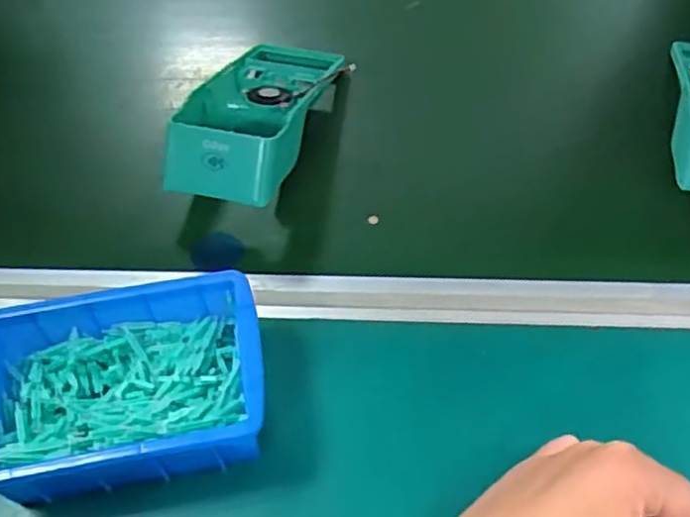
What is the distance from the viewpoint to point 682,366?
39.6 centimetres

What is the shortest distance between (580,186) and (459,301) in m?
0.140

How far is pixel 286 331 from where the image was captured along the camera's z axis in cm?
41.5

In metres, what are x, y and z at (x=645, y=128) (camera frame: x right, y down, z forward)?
(0.228, -0.099, 0.515)

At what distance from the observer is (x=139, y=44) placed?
67.3 centimetres

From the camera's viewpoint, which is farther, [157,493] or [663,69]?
[663,69]

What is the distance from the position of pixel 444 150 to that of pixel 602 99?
0.139m

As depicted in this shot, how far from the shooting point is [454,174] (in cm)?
50.1

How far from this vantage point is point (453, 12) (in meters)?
0.621

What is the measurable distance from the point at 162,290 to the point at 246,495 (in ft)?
0.387

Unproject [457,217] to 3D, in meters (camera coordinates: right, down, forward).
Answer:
(0.078, -0.029, 0.478)

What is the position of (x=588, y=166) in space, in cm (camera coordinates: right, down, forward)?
(17.6, -6.6, 49.4)

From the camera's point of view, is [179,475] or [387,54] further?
[387,54]

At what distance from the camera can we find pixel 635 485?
27.9 cm

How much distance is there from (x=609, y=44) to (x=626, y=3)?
0.065 m

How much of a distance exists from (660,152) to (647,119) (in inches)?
1.54

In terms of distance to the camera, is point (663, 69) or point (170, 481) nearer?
point (170, 481)

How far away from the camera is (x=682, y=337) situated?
16.08 inches

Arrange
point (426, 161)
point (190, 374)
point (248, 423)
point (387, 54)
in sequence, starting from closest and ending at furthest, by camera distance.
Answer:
point (248, 423), point (190, 374), point (426, 161), point (387, 54)

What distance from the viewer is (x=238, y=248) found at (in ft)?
1.531

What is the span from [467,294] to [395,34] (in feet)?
0.942

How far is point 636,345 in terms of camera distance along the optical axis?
40.3 centimetres

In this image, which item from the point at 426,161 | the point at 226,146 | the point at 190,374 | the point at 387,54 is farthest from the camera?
the point at 387,54
